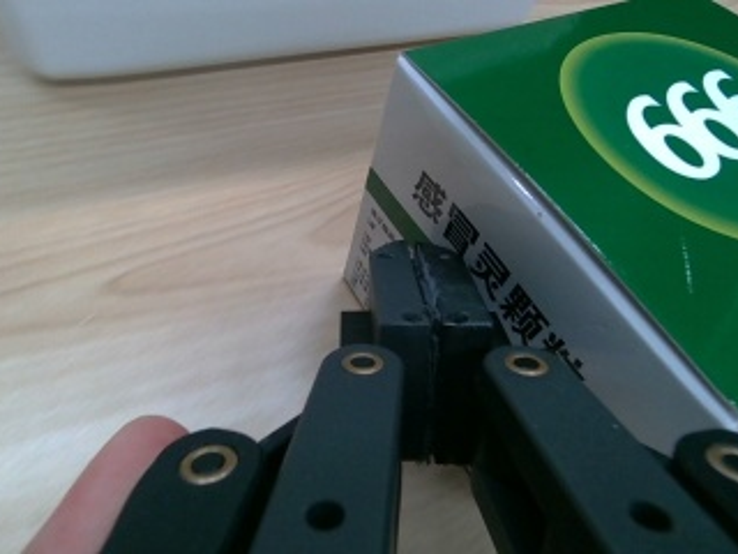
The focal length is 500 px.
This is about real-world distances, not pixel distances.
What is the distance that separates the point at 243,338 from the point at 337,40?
0.427 feet

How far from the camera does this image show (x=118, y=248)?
0.14 meters

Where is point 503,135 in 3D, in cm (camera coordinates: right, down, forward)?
(2.1, -2.2, 7.6)

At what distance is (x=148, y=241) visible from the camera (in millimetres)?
145

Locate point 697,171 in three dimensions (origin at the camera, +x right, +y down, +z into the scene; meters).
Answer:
(0.051, -0.016, 0.078)

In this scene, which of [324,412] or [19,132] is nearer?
[324,412]

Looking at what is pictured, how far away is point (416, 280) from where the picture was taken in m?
0.09

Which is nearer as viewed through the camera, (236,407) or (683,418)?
(683,418)

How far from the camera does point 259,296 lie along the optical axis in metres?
0.14

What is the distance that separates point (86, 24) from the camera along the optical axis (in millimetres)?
156

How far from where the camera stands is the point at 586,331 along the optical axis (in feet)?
0.24

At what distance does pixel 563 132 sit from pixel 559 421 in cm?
4.4

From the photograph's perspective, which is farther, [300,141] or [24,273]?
[300,141]

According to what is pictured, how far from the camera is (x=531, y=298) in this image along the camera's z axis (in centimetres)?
8.0

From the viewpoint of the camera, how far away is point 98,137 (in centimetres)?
16.3

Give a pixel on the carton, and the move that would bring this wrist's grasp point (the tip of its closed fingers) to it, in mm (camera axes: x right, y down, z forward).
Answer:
(669, 174), offset (38, -23, -37)

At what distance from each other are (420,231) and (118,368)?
0.273 ft
